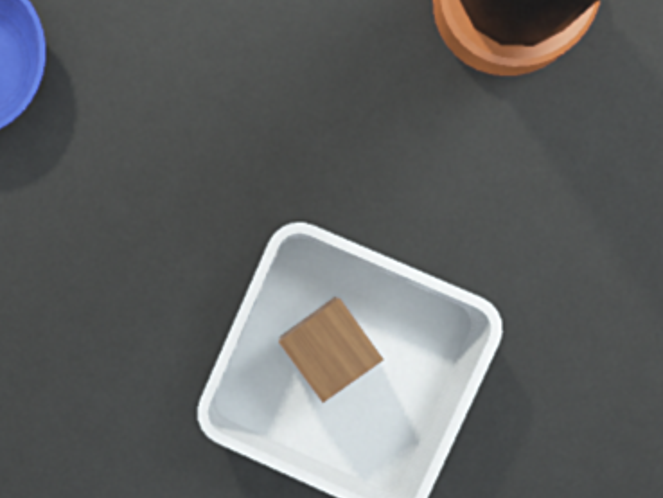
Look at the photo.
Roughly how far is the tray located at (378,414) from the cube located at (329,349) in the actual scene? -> ~0.069 meters
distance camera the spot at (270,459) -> ~0.355 meters
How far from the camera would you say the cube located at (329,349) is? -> ~0.358 meters
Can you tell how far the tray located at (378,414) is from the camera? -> ~0.399 meters
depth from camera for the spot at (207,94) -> ~0.405 meters
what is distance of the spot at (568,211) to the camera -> ~0.417 meters
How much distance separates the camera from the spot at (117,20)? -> ~0.404 meters
